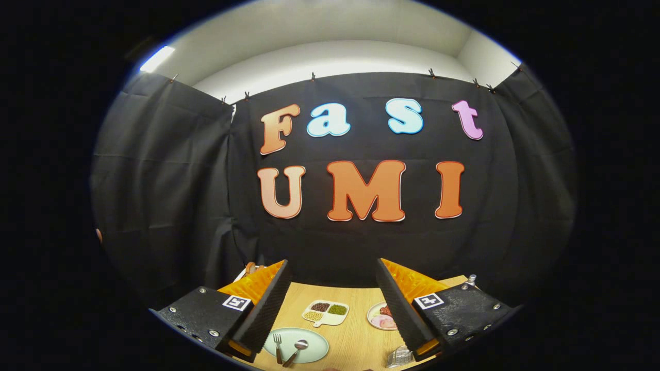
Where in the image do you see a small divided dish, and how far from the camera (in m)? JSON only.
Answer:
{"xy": [326, 313], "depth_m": 0.501}

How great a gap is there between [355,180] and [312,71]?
2.981ft

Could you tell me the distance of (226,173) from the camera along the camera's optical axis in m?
0.97

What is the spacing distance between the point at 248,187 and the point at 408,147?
3.089 ft

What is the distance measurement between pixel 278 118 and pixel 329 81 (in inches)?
16.28

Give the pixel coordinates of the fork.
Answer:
(278,342)

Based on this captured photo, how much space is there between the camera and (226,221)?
928mm

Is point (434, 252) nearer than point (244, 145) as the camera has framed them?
Yes

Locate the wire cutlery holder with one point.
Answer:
(399, 356)

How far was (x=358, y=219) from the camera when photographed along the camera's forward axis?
2.572ft

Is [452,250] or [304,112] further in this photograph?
[304,112]

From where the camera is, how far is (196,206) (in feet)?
2.50

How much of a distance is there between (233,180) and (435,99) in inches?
52.63

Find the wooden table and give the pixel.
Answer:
(355, 340)

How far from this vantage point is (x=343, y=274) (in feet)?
2.67

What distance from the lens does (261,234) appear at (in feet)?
3.12

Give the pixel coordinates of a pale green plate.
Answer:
[314, 349]

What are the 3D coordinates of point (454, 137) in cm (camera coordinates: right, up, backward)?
(58.9, 30.9, -64.0)

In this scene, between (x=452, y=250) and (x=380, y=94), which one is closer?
(x=452, y=250)

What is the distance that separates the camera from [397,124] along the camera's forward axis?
71.6 centimetres

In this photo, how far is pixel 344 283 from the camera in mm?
814

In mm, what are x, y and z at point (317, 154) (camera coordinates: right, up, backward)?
(-89, 216, -825)
